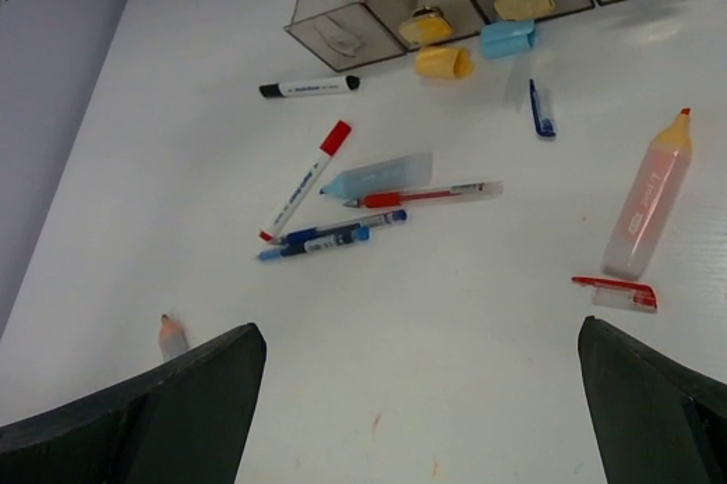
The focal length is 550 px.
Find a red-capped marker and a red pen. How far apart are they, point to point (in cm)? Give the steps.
Red-capped marker: pixel (332, 141), depth ≈ 46.3 cm
Red pen: pixel (475, 190), depth ≈ 38.2 cm
Gap in the image plane ≈ 12.5 cm
Depth gap = 46.3 - 38.2 = 8.1 cm
Straight-line distance = √(gap in the image plane² + depth gap²) = √(12.5² + 8.1²) = 14.9 cm
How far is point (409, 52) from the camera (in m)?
0.455
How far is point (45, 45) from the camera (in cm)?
71.8
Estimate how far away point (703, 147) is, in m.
0.315
